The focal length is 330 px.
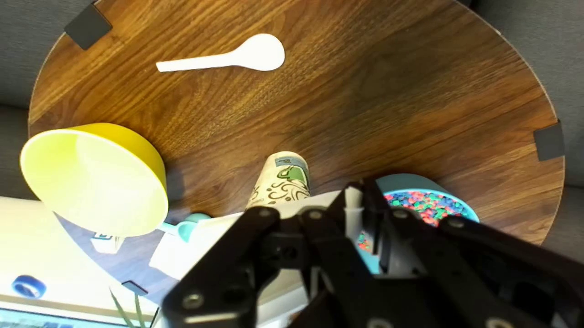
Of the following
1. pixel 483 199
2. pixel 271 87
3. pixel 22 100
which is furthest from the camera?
pixel 22 100

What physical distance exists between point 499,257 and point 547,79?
1098mm

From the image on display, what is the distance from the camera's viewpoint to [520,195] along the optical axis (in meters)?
0.443

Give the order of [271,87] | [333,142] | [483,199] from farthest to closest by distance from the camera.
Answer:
[483,199] → [333,142] → [271,87]

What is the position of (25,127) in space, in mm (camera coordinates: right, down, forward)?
(-1007, -143, 1253)

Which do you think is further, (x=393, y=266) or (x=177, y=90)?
(x=177, y=90)

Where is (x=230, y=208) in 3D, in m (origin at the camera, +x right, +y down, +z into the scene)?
(-0.098, 0.067, 0.513)

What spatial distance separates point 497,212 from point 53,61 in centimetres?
59.3

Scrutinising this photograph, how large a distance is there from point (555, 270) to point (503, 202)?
0.415 m

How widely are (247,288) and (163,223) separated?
476 mm

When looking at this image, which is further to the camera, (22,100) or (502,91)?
(22,100)

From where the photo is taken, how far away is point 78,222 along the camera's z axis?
0.463 metres

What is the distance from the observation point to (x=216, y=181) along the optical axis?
1.571 feet

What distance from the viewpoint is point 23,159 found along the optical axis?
0.384m

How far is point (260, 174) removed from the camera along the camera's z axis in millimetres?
422

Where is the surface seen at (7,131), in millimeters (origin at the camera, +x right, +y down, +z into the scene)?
(-1031, -121, 1204)

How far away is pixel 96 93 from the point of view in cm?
40.3

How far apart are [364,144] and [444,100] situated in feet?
0.333

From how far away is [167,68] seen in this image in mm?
374

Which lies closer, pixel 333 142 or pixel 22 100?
pixel 333 142

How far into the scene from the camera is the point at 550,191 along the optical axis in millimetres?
435

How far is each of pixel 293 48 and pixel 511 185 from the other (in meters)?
0.330

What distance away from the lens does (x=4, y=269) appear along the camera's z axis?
127.3 centimetres
